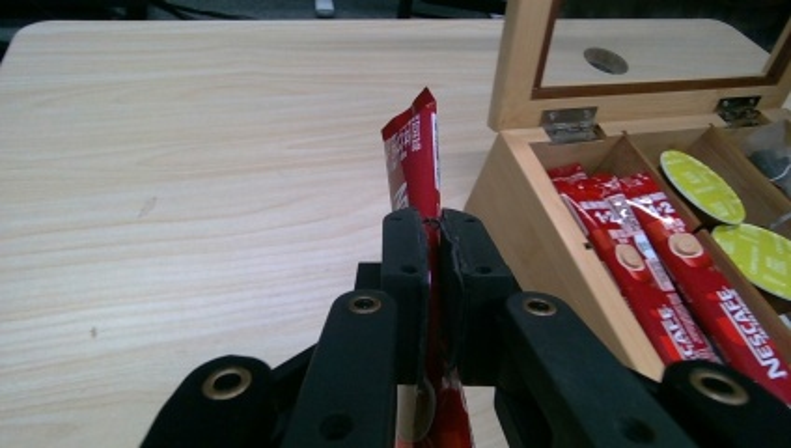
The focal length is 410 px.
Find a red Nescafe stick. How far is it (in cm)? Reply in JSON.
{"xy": [437, 428], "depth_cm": 8.8}
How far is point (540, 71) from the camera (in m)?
0.214
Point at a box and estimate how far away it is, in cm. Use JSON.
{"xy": [618, 88], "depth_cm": 24.0}
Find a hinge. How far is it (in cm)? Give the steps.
Position in the image: (569, 126)
Edges: (568, 108), (572, 142)
Apparent size = sqrt((572 - 568)^2 + (142 - 108)^2) = 34 px
Real size ≈ 1.9 cm
Distance = focal length * real size / apparent size = 410 * 1.9 / 34 = 22.9 cm
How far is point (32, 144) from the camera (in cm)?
26.8
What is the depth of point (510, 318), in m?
0.071
